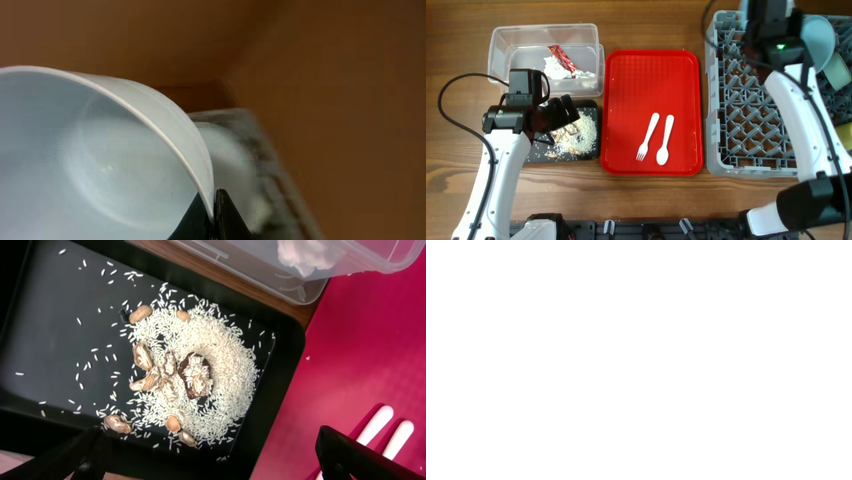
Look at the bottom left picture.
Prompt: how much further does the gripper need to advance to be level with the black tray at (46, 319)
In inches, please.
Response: approximately 4.6 in

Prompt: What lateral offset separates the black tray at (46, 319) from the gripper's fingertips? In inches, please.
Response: left: 5.9 in

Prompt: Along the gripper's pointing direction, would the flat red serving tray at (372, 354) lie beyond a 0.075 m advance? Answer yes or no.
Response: yes

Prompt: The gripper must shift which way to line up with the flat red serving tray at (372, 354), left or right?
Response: right

